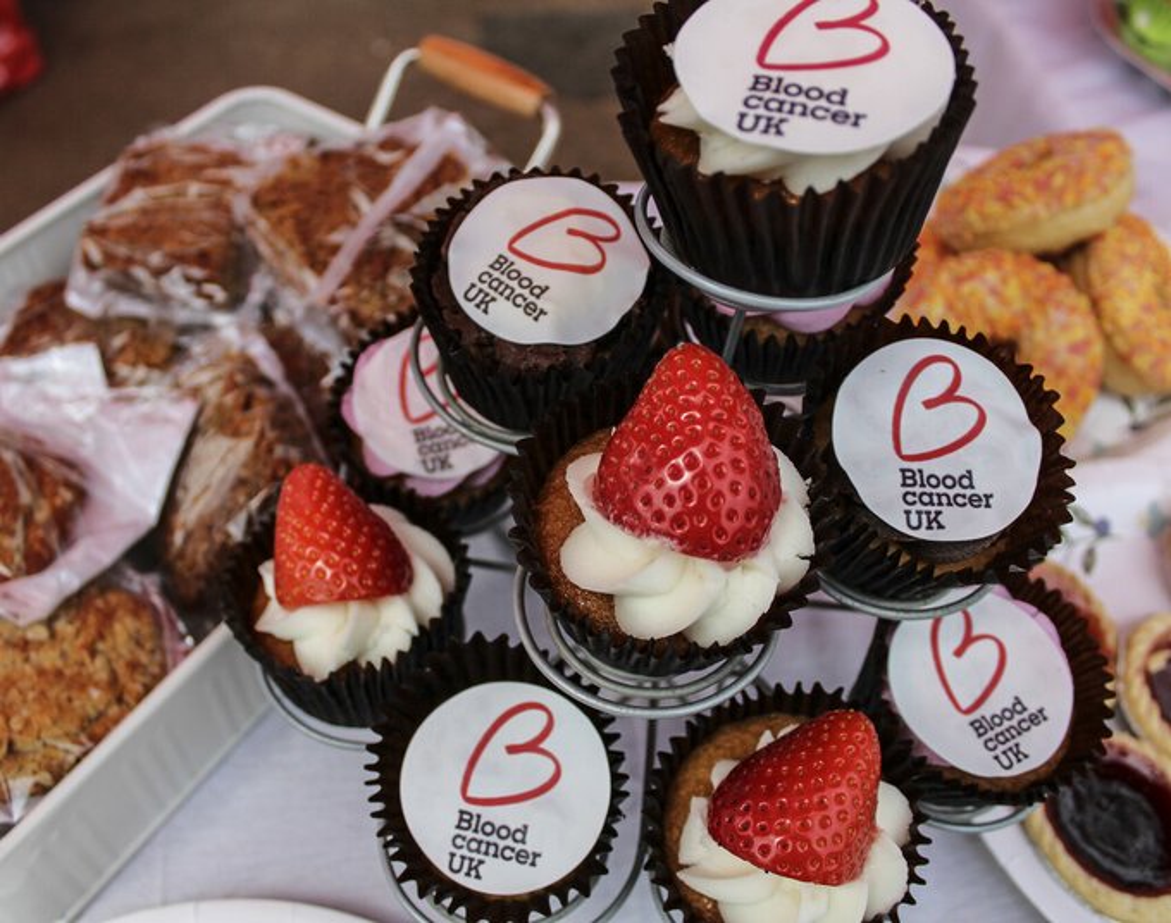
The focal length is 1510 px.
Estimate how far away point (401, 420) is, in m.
0.411
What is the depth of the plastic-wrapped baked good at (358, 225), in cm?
50.7
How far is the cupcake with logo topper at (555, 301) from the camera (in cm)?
35.1
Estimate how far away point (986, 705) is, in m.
0.361
